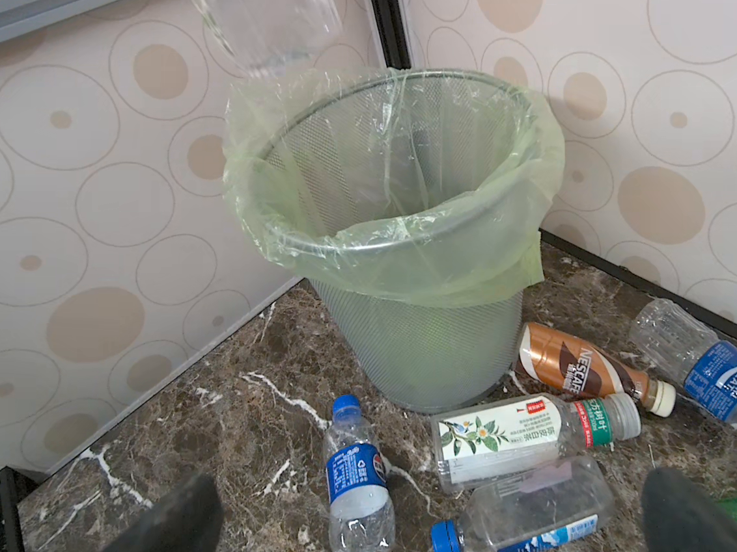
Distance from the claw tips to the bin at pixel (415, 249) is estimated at 0.210 metres.
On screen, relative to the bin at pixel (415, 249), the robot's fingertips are lower.
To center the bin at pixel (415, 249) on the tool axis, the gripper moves 0.008 metres left and 0.050 metres down.
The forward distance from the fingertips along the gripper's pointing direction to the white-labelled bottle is 0.238 metres.
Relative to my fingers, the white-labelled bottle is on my right.
